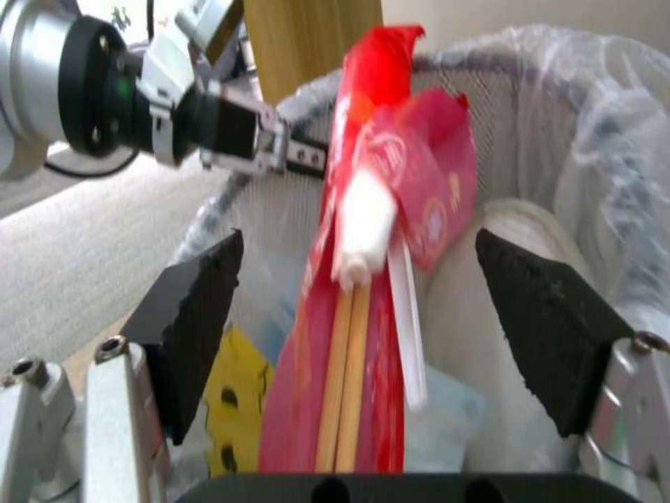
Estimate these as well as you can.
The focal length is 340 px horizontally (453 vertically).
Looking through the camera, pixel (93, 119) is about 0.213 m away.
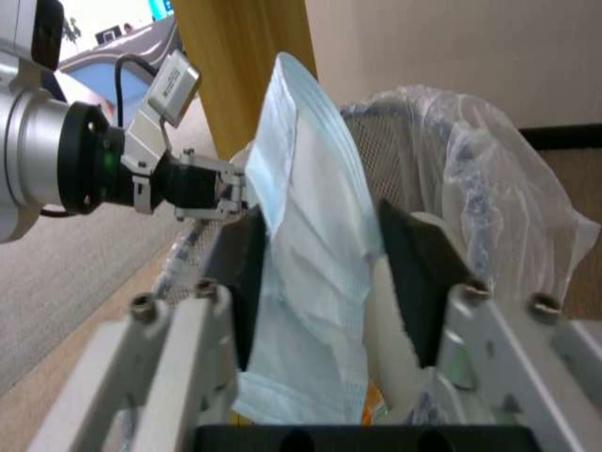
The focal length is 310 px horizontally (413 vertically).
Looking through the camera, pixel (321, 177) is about 0.124 m away.
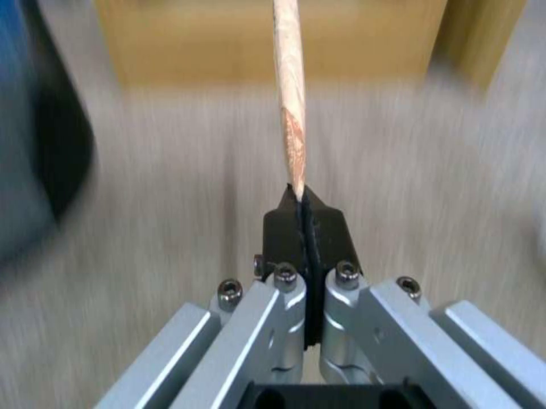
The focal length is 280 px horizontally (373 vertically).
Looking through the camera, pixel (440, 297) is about 0.307 m away.
